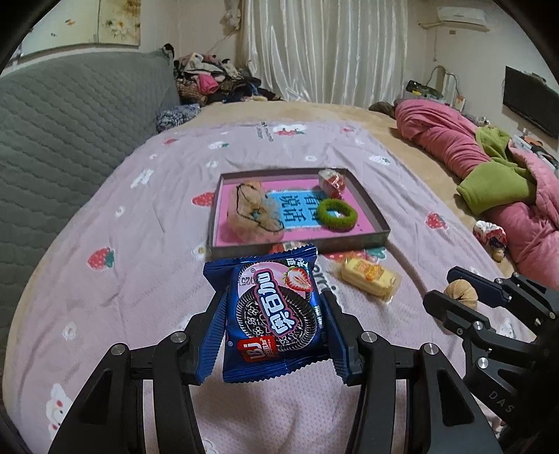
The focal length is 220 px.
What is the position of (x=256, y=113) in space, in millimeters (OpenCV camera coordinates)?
(-111, -714, 1075)

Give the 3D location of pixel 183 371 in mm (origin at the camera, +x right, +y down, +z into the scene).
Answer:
(-33, 47, 62)

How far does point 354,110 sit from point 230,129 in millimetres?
1025

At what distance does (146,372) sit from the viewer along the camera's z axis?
59mm

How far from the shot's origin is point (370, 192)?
1.536 ft

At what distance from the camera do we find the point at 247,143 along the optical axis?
662 millimetres

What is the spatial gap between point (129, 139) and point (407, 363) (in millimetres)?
1116

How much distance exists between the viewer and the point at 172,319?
24.8cm

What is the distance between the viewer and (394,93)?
2.227 m

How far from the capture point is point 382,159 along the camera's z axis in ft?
1.999

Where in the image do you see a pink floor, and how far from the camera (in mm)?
[364, 224], 391 mm

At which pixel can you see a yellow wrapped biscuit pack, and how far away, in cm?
[368,279], 27.0 cm

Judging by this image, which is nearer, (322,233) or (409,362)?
(409,362)

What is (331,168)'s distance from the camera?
0.492 m

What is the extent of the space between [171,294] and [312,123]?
2.962 ft

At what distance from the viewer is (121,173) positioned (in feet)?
1.765

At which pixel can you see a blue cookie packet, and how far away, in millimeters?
(274, 314), 105 millimeters

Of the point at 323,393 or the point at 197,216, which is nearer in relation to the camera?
the point at 323,393

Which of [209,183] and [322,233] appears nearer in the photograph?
[322,233]

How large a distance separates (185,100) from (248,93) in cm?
57.5
